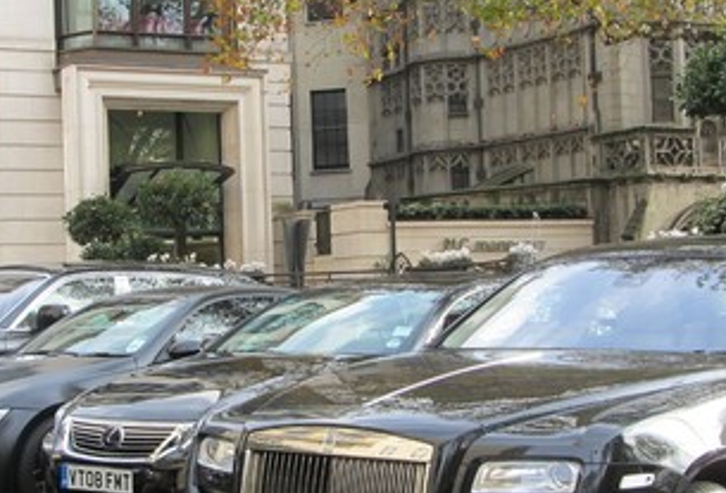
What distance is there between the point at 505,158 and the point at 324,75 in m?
7.52

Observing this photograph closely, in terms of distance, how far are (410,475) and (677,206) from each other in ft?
88.6

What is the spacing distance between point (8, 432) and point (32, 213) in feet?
79.4

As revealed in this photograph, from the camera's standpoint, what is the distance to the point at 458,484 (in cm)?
441

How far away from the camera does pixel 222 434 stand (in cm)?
513

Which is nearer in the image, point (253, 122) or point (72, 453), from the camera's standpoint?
point (72, 453)

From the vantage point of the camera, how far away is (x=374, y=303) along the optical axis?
8.37 meters

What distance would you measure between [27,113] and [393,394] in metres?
27.9

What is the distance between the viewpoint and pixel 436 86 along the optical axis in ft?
120

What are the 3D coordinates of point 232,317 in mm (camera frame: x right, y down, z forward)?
(-915, 499, 9531)

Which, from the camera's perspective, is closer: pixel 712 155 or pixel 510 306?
pixel 510 306

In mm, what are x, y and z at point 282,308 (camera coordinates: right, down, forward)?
(-526, 402, 8873)

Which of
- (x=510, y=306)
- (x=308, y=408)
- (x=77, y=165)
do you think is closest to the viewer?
(x=308, y=408)

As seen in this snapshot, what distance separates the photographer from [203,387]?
7379mm

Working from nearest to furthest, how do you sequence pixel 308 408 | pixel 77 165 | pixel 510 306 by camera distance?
pixel 308 408
pixel 510 306
pixel 77 165

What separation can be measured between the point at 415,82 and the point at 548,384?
106 ft

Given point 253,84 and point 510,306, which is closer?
point 510,306

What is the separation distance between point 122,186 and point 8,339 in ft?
71.8

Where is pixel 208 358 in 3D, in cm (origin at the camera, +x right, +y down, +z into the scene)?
(-94, 68, 829)

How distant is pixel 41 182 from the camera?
3185cm

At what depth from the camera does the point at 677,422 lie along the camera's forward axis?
4659mm

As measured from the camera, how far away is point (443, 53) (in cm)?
3645

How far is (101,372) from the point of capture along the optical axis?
864cm
